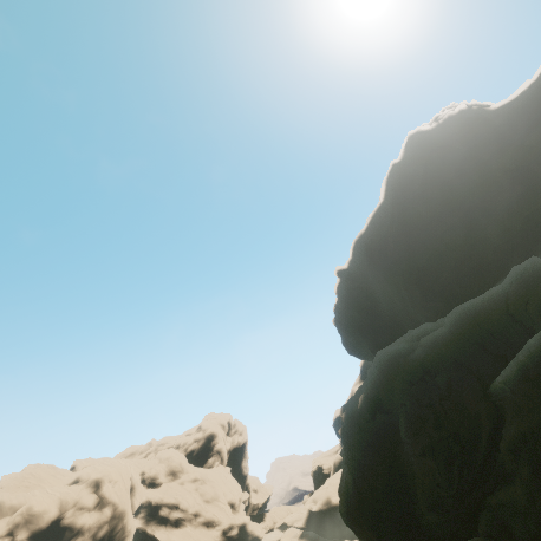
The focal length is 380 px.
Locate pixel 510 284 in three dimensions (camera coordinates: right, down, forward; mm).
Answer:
(16878, 989, 24989)

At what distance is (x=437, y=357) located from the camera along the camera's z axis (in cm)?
2422

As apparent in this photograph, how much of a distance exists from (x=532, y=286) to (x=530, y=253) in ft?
34.5

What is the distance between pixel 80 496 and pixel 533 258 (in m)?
88.5

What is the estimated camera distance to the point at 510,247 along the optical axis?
3645cm

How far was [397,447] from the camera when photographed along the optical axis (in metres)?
26.7

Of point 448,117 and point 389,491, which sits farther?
point 448,117

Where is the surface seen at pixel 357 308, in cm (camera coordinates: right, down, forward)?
(1289, 574, 5409)

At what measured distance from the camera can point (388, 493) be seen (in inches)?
1051

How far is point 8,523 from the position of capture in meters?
71.6

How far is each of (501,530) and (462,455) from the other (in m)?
4.12

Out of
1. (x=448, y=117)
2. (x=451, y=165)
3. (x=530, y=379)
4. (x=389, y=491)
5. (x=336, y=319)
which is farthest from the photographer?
(x=336, y=319)

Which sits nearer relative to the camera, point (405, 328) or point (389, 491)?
point (389, 491)

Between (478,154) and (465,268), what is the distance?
1228cm

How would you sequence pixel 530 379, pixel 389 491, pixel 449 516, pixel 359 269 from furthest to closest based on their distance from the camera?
pixel 359 269, pixel 389 491, pixel 449 516, pixel 530 379

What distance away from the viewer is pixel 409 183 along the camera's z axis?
42.8 meters

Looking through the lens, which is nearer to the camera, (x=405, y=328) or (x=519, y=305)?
(x=519, y=305)

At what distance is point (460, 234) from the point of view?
3922 cm

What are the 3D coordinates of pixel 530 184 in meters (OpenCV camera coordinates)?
(26.69, -8.68, 36.74)

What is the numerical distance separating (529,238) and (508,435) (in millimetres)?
22874

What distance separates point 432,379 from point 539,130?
30.9 metres

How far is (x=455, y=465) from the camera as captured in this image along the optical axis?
2174 cm

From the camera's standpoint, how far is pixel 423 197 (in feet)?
132
